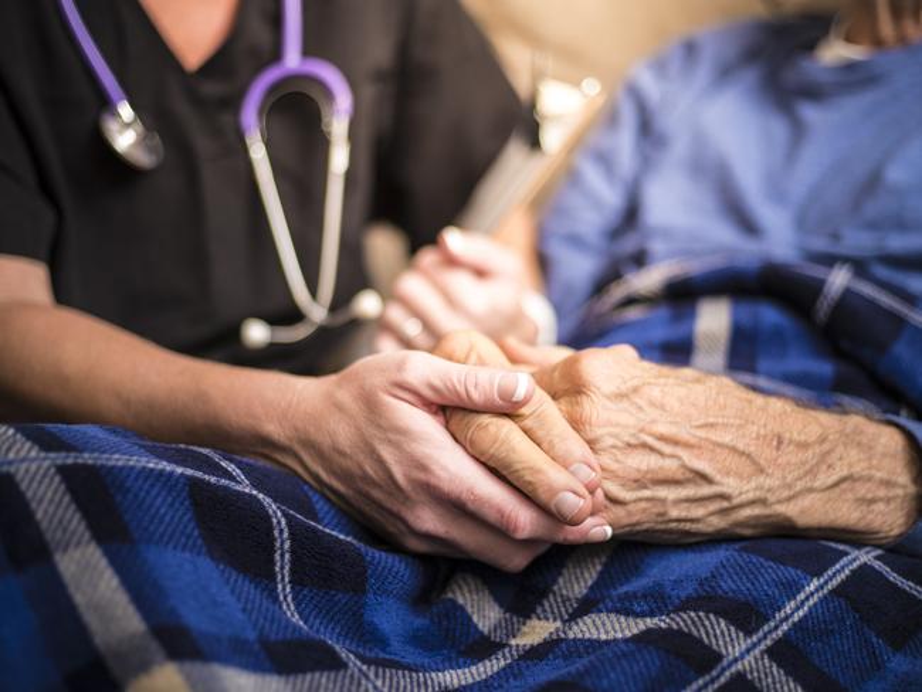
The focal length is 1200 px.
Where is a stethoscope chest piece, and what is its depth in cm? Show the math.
Position in the image: (131, 138)
Opposite edges: (105, 109), (156, 166)
Apparent size = √((156 − 105)² + (166 − 109)²) = 76 px
Physical size ≈ 5.0 cm
Distance from the camera = focal length × physical size / apparent size = 1200 × 5.0 / 76 = 78.9 cm
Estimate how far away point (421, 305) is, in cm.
86.0
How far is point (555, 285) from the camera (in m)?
0.99
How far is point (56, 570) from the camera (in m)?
0.55
